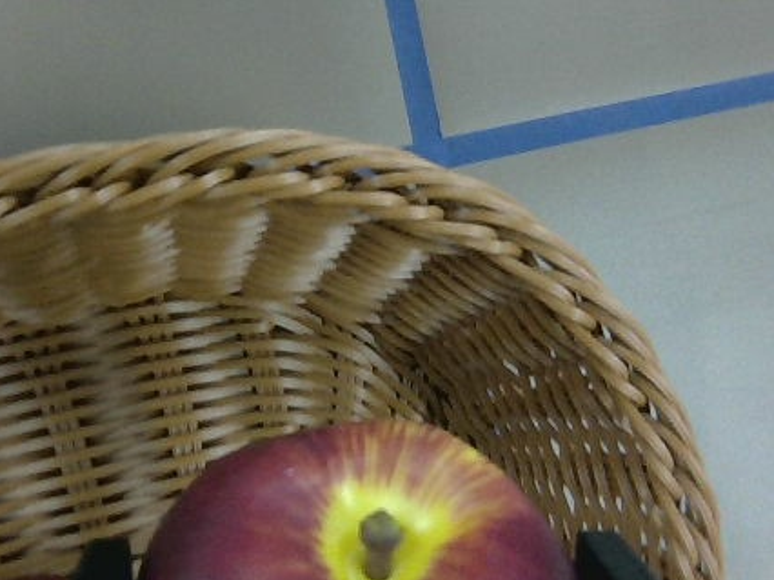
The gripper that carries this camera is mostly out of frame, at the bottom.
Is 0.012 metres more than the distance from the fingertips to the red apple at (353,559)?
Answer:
No.
